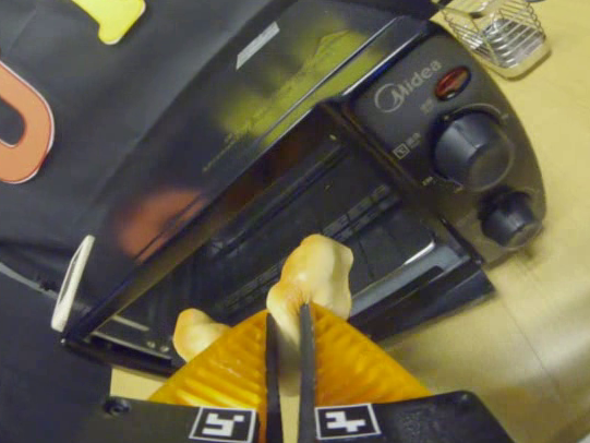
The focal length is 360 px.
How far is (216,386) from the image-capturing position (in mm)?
91

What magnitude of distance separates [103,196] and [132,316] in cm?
51.4

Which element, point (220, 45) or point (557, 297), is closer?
point (557, 297)

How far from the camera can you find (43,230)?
62.3cm

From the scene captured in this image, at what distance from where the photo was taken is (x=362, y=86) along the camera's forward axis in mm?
117

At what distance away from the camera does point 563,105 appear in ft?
0.73

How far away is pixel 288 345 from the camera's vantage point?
123 mm

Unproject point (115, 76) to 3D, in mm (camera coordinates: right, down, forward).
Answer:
(-344, -301, 547)

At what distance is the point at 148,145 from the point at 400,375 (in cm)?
67.2

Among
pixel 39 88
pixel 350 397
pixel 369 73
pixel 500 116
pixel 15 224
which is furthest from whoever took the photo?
pixel 15 224

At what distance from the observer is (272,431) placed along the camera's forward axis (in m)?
0.07

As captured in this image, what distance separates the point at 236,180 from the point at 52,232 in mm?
715

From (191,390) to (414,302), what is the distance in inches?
7.08

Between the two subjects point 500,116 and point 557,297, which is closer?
point 500,116

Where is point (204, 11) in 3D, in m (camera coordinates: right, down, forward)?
(-0.159, -0.413, 0.495)

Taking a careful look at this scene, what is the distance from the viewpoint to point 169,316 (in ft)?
0.92

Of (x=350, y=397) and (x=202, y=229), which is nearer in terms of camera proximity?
(x=350, y=397)

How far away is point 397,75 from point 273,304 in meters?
0.11

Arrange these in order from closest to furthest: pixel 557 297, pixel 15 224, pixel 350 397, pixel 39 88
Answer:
pixel 350 397 < pixel 557 297 < pixel 39 88 < pixel 15 224

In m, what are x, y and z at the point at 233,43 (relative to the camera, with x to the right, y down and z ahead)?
(-0.107, -0.353, 0.536)

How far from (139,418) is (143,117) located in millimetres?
660

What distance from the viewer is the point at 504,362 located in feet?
0.59

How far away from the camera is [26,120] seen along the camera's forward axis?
531 millimetres
